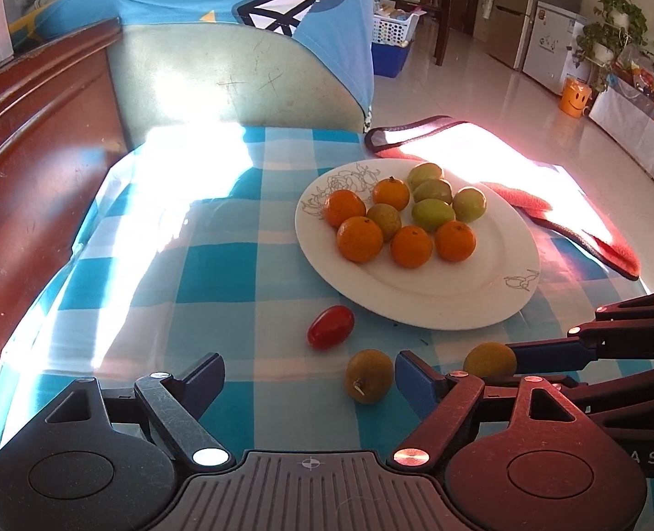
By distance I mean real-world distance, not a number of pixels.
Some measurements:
the point at (303, 194) ↔ the point at (123, 80) distance: 28.3 cm.
the point at (379, 57) ↔ the point at (383, 98) distance: 36.4 cm.
the point at (406, 309) ↔ the point at (269, 91) distance: 30.2 cm.
closer to camera (the point at (406, 309) vs the point at (383, 98)): The point at (406, 309).
nearer item, the point at (551, 392) vs the point at (269, 91): The point at (551, 392).
the point at (379, 57) distance from viewpoint: 152.2 cm.
